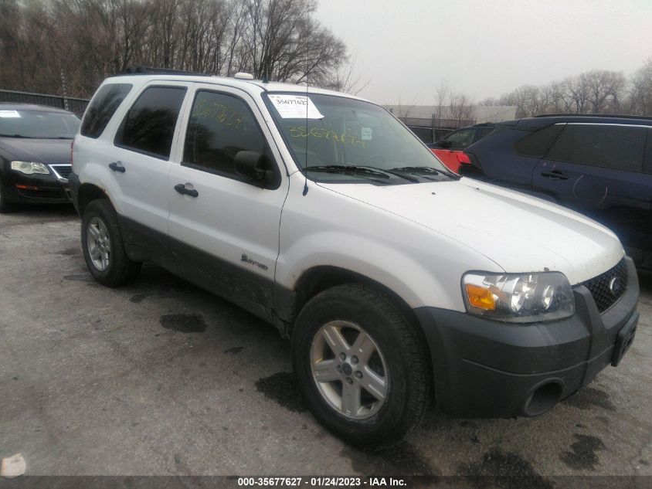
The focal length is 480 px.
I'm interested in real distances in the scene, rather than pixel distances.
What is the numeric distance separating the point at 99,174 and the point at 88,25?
2760 cm

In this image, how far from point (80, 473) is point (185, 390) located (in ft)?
2.47

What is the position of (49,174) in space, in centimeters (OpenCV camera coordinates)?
(-389, -98, 681)

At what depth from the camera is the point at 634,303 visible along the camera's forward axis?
2539 mm

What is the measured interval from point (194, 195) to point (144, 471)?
1.69 meters

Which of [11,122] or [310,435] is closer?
[310,435]

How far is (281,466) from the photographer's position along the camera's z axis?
229cm

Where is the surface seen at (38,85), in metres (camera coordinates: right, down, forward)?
(-14.69, -8.12, 24.69)

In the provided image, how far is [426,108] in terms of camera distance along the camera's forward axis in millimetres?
30708

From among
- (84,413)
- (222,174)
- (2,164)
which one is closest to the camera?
(84,413)

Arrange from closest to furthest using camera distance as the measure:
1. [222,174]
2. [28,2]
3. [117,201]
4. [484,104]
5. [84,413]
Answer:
[84,413]
[222,174]
[117,201]
[28,2]
[484,104]

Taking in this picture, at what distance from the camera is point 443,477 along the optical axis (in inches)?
90.2

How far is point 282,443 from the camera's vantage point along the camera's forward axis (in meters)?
2.45

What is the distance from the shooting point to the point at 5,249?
5411 millimetres

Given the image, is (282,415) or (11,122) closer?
(282,415)

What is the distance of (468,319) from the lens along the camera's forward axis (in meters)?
1.98

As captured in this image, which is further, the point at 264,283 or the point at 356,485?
the point at 264,283

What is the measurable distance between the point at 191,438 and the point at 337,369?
0.82 meters

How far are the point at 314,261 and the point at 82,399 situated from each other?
1544 millimetres

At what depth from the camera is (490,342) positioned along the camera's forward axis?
1.94m

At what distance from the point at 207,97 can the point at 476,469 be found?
9.15ft

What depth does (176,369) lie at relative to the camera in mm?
3089

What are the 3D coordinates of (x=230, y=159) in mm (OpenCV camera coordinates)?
(-604, -537, 3060)
